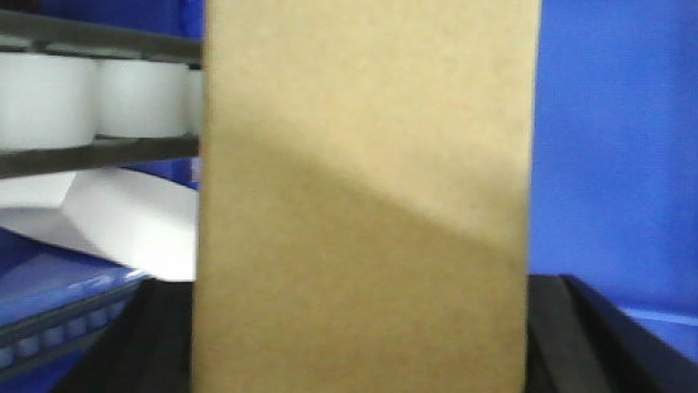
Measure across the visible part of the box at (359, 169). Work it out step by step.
True size ≈ 4.5 cm
Opposite edges: (204, 166), (529, 174)
Size in pixels = √((529 − 204)² + (174 − 166)²) = 325 px
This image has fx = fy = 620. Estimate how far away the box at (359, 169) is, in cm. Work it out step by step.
Distance = focal length × true size / size in pixels = 620 × 4.5 / 325 = 8.6 cm
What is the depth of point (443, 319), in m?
0.087
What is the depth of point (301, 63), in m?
0.086
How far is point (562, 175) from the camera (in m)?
0.254
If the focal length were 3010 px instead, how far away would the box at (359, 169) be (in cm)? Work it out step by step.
Distance = focal length × true size / size in pixels = 3010 × 4.5 / 325 = 41.7 cm
